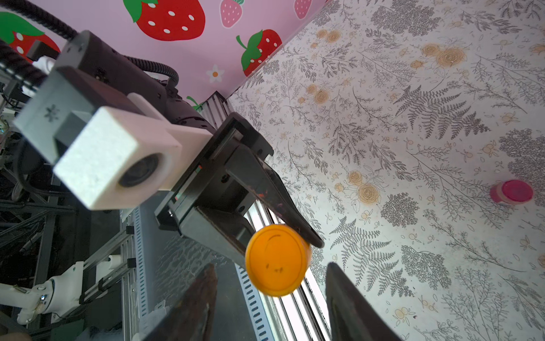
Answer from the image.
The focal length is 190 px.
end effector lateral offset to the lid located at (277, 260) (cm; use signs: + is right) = 0.4
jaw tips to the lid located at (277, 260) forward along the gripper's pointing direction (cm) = 0.7
